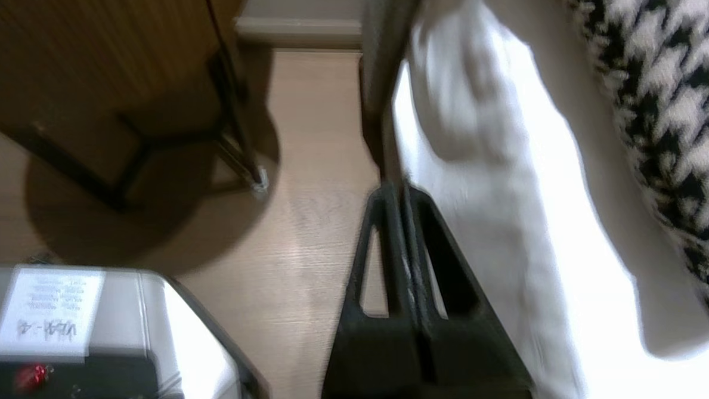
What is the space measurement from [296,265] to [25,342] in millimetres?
417

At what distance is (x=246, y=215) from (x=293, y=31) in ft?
1.454

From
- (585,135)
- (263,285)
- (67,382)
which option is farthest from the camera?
(263,285)

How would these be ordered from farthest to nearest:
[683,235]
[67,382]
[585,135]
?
[67,382], [585,135], [683,235]

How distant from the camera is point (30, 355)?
0.444 m

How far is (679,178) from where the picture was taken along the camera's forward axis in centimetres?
16.5

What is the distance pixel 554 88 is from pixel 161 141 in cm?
76.8

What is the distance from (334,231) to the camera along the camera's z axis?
792 millimetres

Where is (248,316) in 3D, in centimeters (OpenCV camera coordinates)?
(-19.7, 22.0, 71.8)

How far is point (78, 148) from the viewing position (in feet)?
2.537

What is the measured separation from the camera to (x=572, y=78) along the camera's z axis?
23.6cm

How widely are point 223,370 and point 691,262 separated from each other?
46.0 centimetres

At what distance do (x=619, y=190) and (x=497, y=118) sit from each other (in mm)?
104

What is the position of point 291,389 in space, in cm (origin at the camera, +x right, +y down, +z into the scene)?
(-11.1, 33.5, 67.4)

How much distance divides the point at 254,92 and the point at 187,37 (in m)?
0.572

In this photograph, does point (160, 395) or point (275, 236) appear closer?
point (160, 395)

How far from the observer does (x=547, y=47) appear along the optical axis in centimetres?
25.2

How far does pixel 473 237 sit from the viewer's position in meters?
0.323

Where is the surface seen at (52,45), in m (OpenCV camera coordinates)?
(-0.218, -0.111, 0.276)

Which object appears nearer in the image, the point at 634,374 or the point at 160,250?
the point at 634,374

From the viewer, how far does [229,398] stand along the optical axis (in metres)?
0.452

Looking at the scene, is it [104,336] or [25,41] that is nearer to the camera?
[25,41]

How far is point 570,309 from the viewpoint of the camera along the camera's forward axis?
214 millimetres
